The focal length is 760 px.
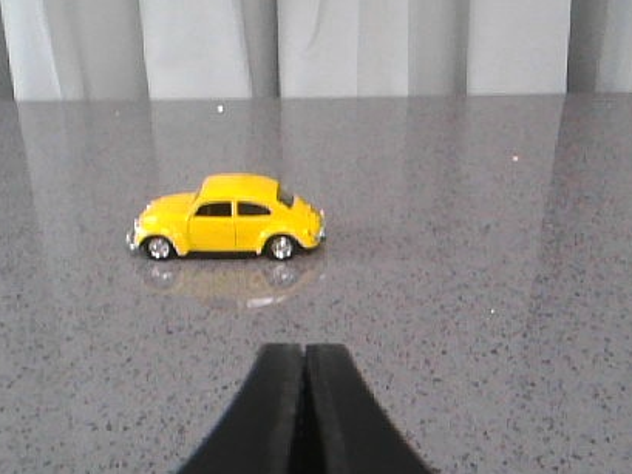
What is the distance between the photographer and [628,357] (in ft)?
1.104

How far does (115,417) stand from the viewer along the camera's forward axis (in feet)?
0.985

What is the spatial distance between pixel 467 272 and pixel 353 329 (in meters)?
0.085

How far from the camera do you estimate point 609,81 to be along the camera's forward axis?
2.448ft

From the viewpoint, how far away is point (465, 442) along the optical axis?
0.936ft

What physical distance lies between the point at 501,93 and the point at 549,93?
45 millimetres

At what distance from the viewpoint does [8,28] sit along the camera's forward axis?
2.393 ft

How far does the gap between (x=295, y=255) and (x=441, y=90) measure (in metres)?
0.388

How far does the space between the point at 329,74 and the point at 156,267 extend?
1.237 ft

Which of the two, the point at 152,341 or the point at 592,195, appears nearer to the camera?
the point at 152,341

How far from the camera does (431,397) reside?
310 mm

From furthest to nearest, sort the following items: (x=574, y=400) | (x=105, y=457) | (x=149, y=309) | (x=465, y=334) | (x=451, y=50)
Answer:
(x=451, y=50)
(x=149, y=309)
(x=465, y=334)
(x=574, y=400)
(x=105, y=457)

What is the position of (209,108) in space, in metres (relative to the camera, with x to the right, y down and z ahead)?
(-0.100, -0.121, 0.711)

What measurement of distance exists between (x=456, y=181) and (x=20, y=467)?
34.8cm

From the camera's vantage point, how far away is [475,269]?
16.21 inches

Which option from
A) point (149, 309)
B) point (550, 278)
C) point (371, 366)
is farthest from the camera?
point (550, 278)

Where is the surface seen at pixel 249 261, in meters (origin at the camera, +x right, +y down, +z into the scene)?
(-0.037, 0.014, 0.421)

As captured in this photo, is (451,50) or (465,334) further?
(451,50)

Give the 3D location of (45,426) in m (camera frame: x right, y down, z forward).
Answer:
(-0.104, 0.073, 0.296)

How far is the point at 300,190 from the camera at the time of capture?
0.520 m

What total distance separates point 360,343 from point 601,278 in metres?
0.142

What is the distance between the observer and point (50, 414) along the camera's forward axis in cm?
30.3

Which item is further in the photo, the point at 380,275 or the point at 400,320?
the point at 380,275
